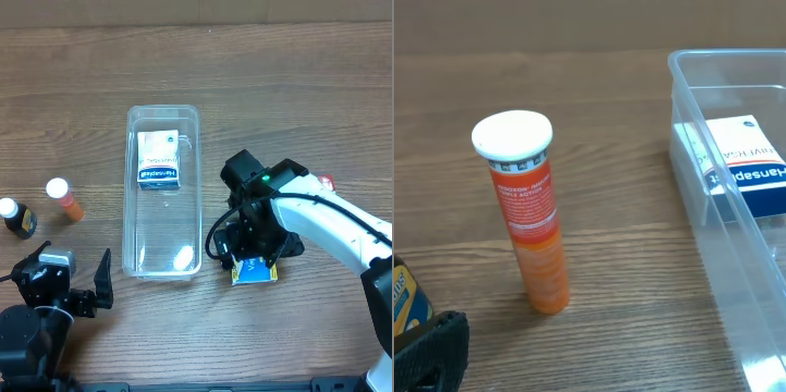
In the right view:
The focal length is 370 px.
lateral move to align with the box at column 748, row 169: 8.4 centimeters to the right
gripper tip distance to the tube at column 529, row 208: 9.9 centimeters
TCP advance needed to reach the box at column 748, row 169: 20.2 centimeters
